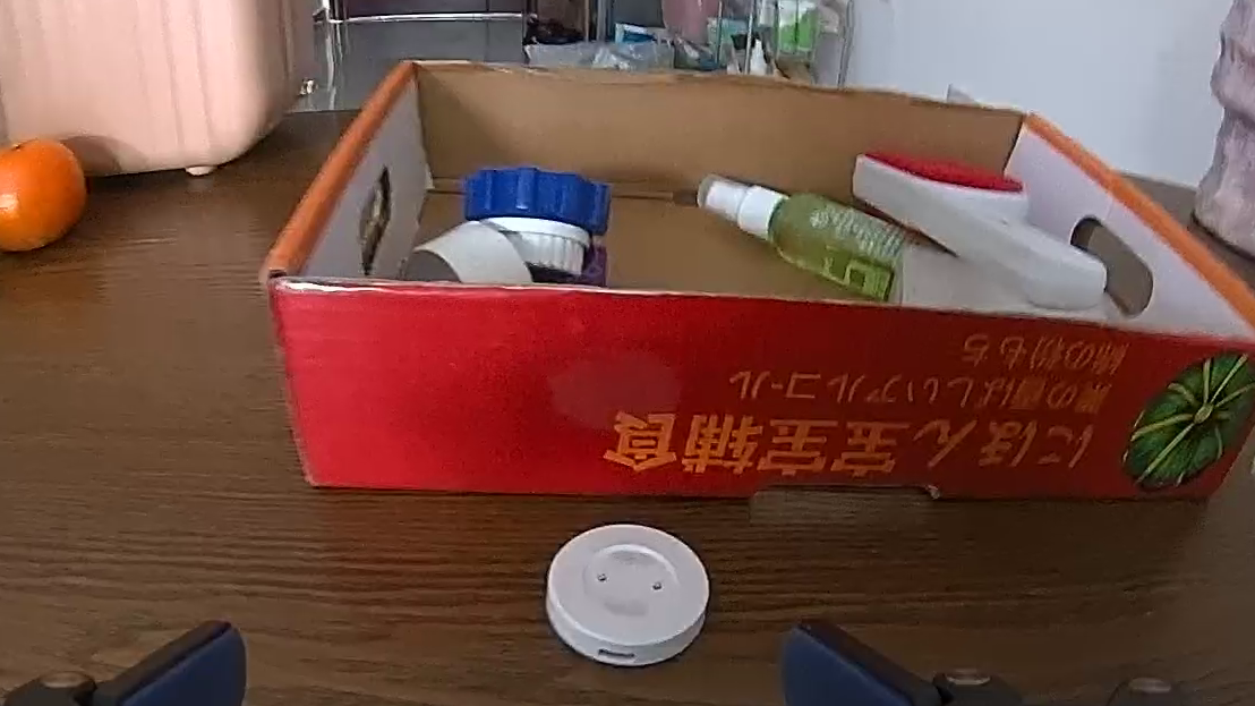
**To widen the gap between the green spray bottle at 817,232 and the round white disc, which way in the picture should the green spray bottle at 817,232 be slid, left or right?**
right

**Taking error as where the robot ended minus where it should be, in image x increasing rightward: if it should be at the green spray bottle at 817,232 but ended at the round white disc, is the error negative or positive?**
negative

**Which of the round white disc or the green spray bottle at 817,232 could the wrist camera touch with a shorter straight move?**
the round white disc

